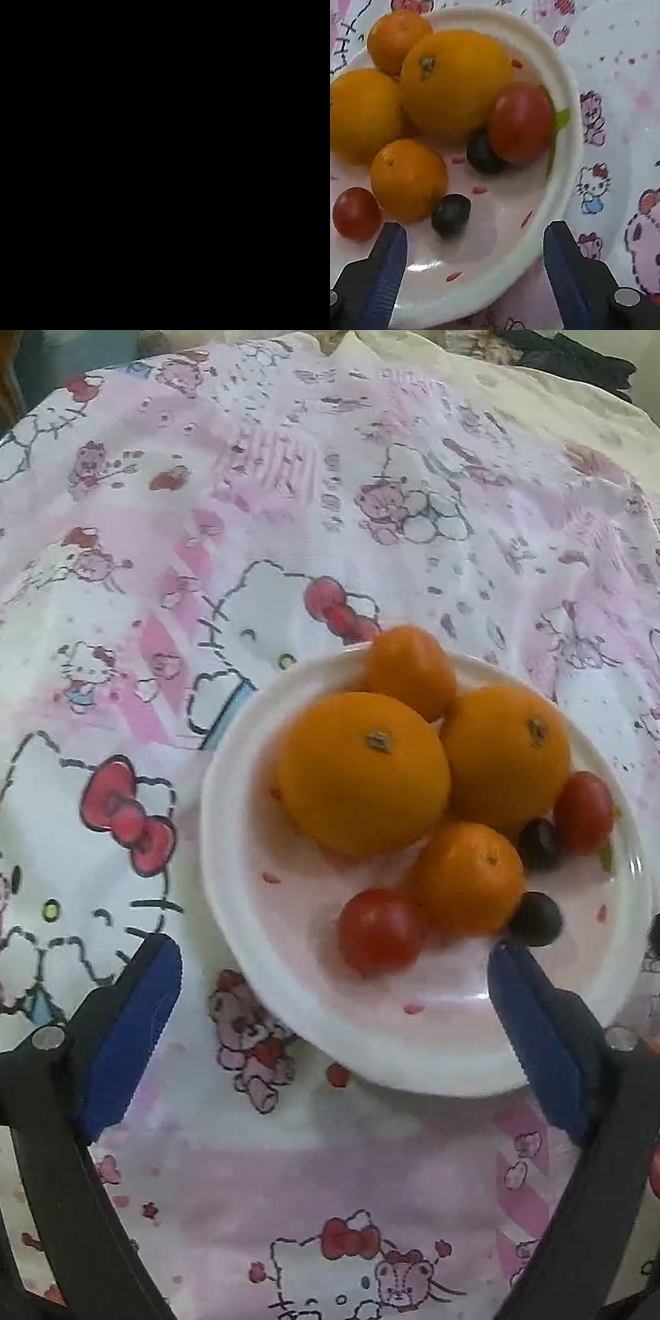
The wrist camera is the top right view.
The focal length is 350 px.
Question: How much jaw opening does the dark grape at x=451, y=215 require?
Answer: roughly 0.018 m

